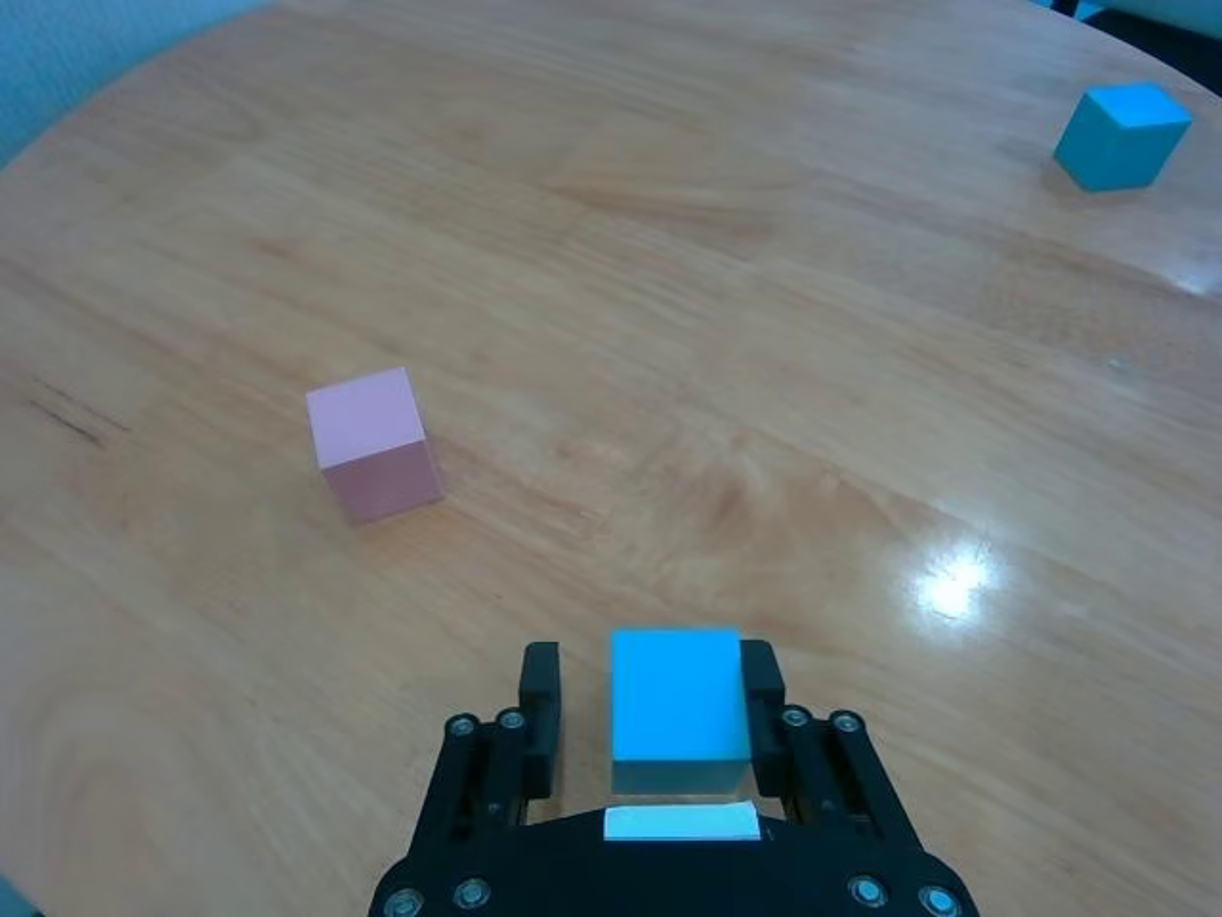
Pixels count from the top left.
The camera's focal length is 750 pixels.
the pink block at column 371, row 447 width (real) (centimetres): 2.9
